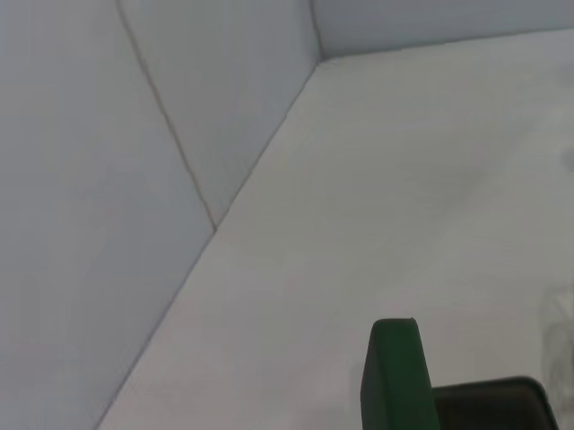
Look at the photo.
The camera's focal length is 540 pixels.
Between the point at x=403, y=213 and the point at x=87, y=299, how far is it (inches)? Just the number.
10.4
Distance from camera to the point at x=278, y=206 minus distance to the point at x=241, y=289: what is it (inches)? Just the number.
3.2
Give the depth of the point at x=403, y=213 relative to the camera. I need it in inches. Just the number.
18.7
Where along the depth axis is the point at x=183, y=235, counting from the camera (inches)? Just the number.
18.7
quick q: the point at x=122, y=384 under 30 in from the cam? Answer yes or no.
yes
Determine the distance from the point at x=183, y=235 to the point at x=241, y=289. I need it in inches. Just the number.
2.9
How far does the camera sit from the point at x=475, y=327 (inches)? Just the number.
14.3
